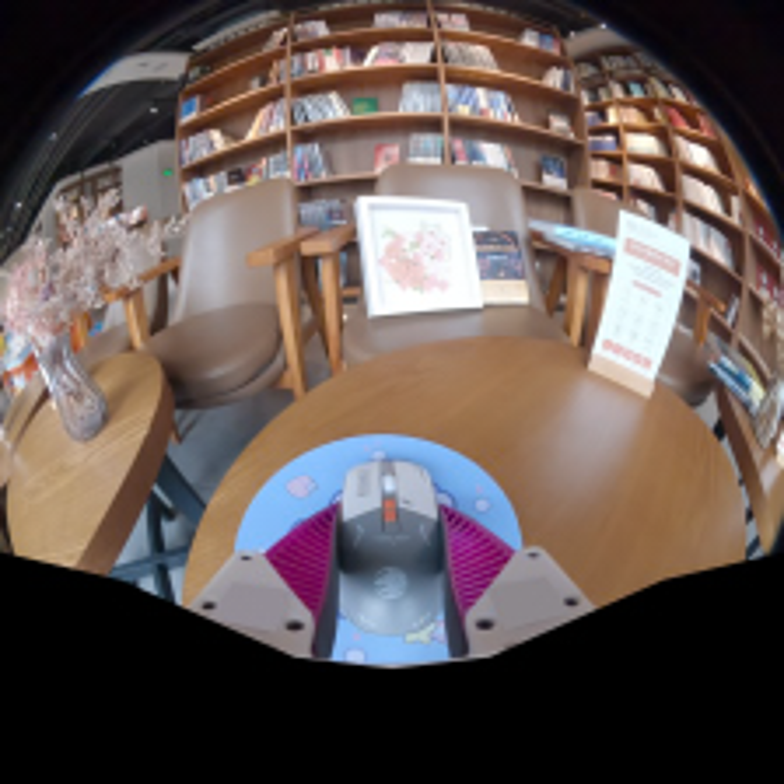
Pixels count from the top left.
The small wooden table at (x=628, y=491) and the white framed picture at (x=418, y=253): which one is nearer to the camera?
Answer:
The small wooden table is closest.
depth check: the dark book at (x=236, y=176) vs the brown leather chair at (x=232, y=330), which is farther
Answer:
Farther: the dark book
